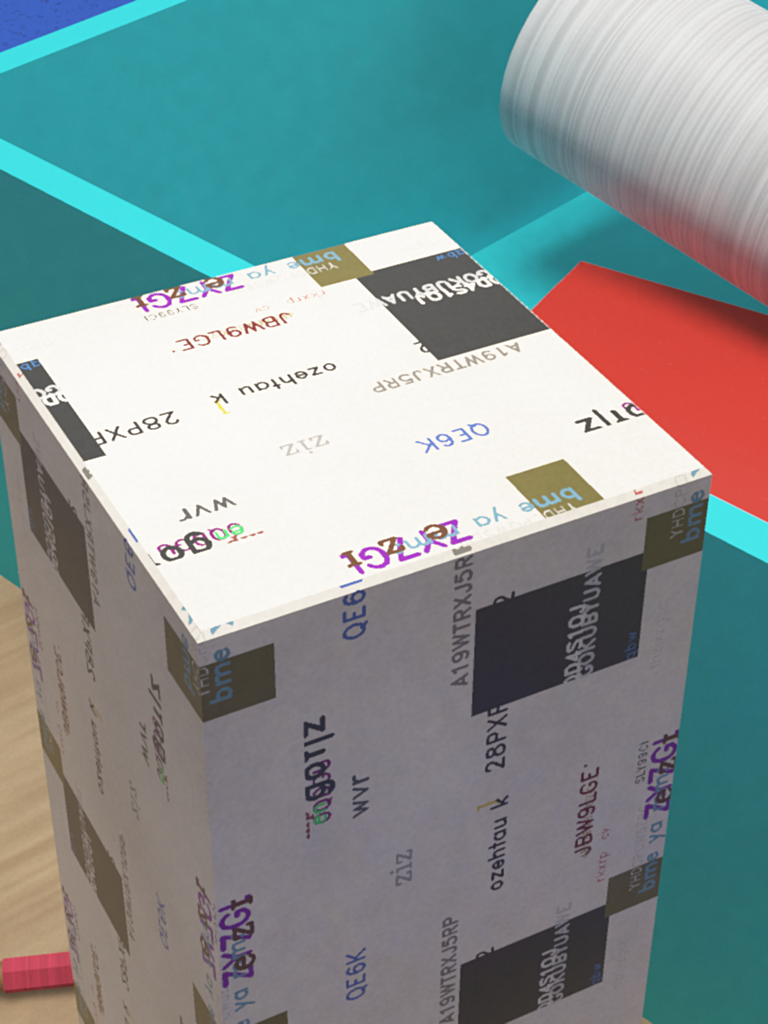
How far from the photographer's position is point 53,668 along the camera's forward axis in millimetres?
279

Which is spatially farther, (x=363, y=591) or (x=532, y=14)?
(x=532, y=14)

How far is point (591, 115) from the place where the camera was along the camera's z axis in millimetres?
536

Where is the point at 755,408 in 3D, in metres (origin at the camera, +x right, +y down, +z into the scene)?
(0.096, -0.027, 0.518)

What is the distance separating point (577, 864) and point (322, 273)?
0.09 meters

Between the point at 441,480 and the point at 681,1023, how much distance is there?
18.9 centimetres

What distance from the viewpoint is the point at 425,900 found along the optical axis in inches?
9.99

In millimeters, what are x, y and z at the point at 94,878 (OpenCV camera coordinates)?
(-43, 54, 294)

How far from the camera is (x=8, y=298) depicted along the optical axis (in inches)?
17.19

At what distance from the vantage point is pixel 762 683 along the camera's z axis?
1.068 feet

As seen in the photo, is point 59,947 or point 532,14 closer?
point 59,947

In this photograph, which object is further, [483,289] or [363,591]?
[483,289]

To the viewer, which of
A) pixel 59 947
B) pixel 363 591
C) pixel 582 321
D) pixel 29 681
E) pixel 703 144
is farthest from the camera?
pixel 582 321

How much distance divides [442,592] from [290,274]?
0.210 ft

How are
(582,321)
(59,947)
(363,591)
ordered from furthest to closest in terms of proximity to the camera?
(582,321), (59,947), (363,591)

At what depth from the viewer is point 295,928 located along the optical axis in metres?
0.24

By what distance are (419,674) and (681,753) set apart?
0.13 metres

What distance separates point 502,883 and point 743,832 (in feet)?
0.32

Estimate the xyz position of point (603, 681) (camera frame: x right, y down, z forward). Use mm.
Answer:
(27, 21, 247)

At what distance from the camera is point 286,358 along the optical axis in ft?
0.83

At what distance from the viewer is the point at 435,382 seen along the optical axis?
0.25 metres

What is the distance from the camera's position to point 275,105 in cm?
52.5

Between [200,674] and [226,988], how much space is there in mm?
51
